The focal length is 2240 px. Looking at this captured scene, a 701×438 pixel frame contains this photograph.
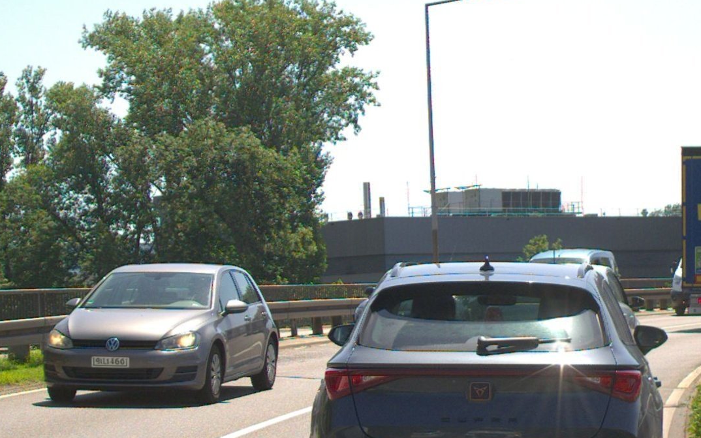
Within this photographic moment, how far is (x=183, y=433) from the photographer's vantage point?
61.6ft

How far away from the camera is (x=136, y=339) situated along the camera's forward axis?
903 inches

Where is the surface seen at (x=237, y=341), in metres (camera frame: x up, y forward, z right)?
(-1.27, 23.35, -1.19)

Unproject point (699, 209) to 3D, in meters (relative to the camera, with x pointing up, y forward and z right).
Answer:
(0.20, 48.20, 7.52)

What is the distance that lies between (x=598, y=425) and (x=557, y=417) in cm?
19

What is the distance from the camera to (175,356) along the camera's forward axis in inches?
897

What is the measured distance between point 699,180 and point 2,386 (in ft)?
87.2

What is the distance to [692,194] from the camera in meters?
48.6

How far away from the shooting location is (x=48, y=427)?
19.3m

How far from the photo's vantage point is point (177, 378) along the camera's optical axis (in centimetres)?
2285

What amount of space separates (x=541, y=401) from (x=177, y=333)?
13.5 m

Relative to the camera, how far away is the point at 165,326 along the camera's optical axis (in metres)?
22.9

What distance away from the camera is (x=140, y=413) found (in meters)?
21.3

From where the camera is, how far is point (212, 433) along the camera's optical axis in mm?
18816

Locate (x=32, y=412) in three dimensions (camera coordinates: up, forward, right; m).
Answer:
(-1.82, 21.10, -2.99)

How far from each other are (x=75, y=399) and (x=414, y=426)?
545 inches

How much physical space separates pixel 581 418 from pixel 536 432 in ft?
0.72

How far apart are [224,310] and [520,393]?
13.9 meters
